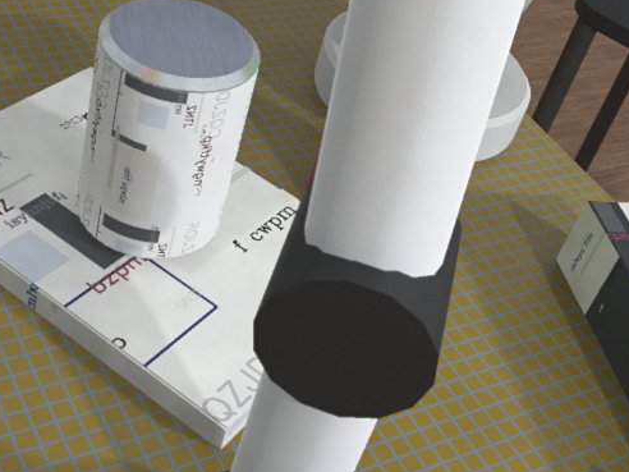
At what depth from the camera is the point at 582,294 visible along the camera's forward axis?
0.599 meters

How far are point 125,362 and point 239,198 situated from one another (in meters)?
0.131

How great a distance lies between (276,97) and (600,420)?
0.936ft

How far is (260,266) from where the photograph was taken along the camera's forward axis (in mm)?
539

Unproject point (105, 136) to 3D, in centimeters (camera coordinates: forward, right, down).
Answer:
(48.1, -9.5, -4.6)

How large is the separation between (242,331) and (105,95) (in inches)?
5.03

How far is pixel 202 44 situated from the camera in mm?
475

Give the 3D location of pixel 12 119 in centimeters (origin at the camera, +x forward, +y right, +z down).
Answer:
(57.6, -16.6, -6.4)

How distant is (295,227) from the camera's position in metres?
0.312

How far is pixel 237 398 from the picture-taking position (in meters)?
0.473

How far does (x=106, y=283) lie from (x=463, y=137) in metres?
0.284

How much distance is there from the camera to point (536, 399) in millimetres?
540

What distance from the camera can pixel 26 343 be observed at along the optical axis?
0.486 meters

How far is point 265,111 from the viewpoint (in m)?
0.667

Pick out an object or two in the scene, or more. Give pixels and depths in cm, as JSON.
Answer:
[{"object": "can", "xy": [164, 125], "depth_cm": 46.4}]
